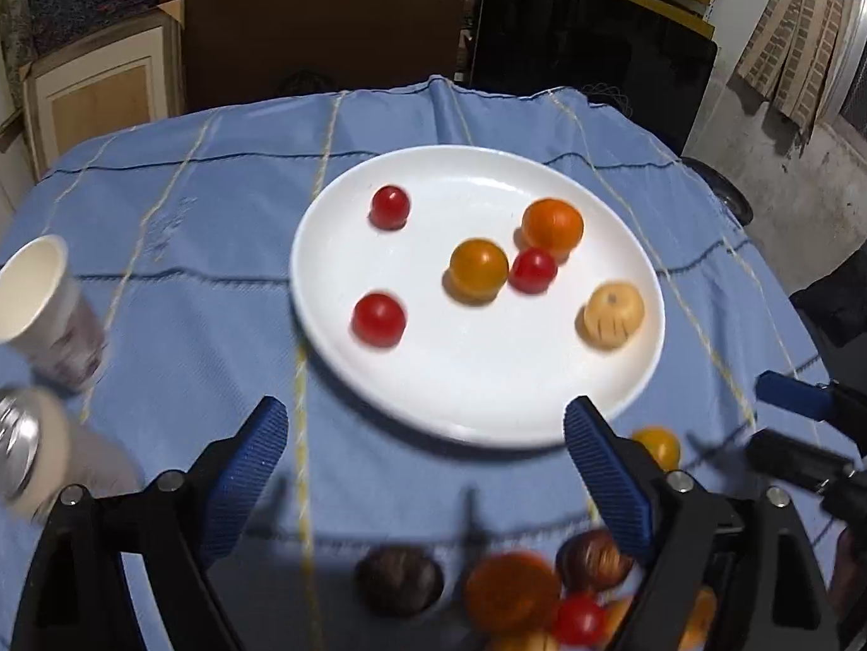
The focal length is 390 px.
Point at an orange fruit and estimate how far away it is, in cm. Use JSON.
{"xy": [551, 223], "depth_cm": 26.4}
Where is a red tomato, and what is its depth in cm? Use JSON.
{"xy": [379, 317], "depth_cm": 21.2}
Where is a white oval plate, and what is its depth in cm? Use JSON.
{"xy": [491, 374], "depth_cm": 22.6}
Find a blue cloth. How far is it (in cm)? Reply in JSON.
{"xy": [218, 186], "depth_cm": 31.3}
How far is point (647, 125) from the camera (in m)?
1.206
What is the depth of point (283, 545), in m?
0.157
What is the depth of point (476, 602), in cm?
12.6
